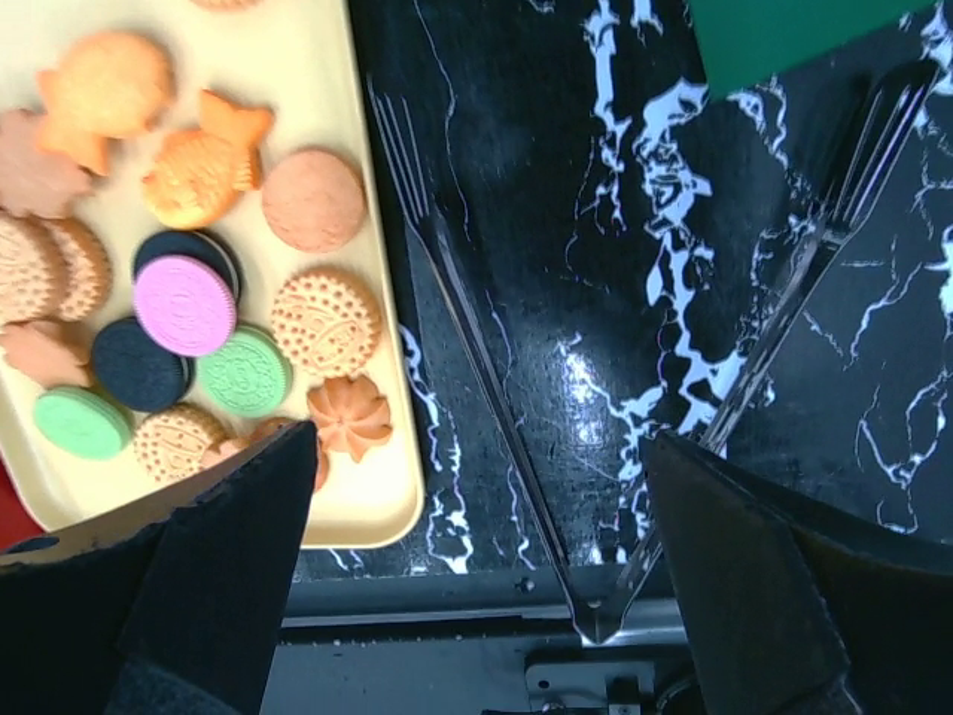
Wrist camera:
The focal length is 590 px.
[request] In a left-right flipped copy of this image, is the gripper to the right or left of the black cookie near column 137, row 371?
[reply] left
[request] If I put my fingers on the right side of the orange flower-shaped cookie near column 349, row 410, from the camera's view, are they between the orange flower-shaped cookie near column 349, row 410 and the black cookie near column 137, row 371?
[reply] no
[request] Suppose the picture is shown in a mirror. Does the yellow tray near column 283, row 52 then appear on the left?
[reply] no
